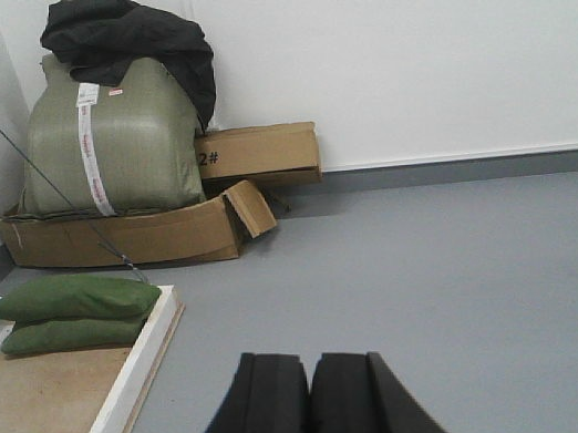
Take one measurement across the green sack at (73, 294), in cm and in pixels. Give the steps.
Physical size ≈ 12.5 cm
Edges: (73, 275), (75, 317)
Apparent size = √((75 - 73)² + (317 - 275)²) = 42 px
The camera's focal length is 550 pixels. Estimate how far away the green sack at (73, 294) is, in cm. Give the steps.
Distance = focal length × physical size / apparent size = 550 × 12.5 / 42 = 163.7 cm
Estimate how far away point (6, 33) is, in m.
2.290
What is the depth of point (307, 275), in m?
1.930
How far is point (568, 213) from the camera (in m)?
2.102
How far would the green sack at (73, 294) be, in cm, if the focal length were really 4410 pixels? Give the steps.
Distance = focal length × physical size / apparent size = 4410 × 12.5 / 42 = 1312.5 cm
